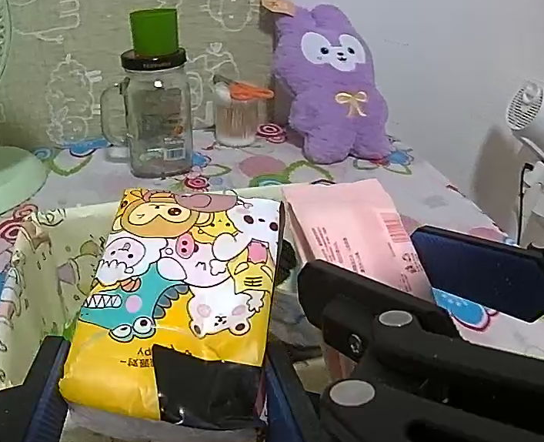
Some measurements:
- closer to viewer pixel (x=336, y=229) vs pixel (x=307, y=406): pixel (x=307, y=406)
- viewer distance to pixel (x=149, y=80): 47.4cm
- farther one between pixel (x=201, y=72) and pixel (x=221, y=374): pixel (x=201, y=72)
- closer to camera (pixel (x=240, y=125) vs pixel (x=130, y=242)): pixel (x=130, y=242)
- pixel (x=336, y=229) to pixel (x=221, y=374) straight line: 6.8cm
